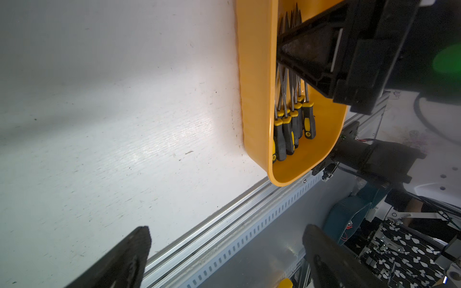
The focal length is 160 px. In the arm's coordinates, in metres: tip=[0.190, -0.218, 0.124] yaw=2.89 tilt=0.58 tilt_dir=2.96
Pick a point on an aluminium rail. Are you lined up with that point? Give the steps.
Aluminium rail: pixel (224, 224)
Where the gripper would land: (172, 151)
Gap right in the picture: about 0.068 m
Gap up in the picture: about -0.157 m
Picture right, in the arm's axes = (cos(yaw), sin(yaw)) = (cos(2.89), sin(2.89)) = (-0.969, 0.249)
Picture up, in the arm's axes = (-sin(yaw), cos(yaw)) = (-0.249, -0.969)
Move = gap right * picture right + gap up * picture up = 0.068 * (-0.969, 0.249) + (-0.157) * (-0.249, -0.969) = (-0.027, 0.169) m
New position = tip + move = (0.190, -0.218) + (-0.027, 0.169) = (0.163, -0.049) m
Distance to move = sqrt((-0.027)^2 + 0.169^2) = 0.171 m
Lined up (within 0.02 m)? 0.171 >= 0.02, so no
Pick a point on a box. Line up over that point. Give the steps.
Box: pixel (254, 75)
Where the gripper would land: (172, 151)
Gap right in the picture: about 0.083 m
Gap up in the picture: about 0.075 m
Picture right, in the arm's axes = (cos(yaw), sin(yaw)) = (cos(2.89), sin(2.89)) = (-0.969, 0.249)
Picture up, in the arm's axes = (-sin(yaw), cos(yaw)) = (-0.249, -0.969)
Move = gap right * picture right + gap up * picture up = 0.083 * (-0.969, 0.249) + 0.075 * (-0.249, -0.969) = (-0.099, -0.052) m
New position = tip + move = (0.190, -0.218) + (-0.099, -0.052) = (0.091, -0.270) m
Distance to move = sqrt((-0.099)^2 + (-0.052)^2) = 0.112 m
Lined up already (within 0.02 m)? 0.112 >= 0.02, so no
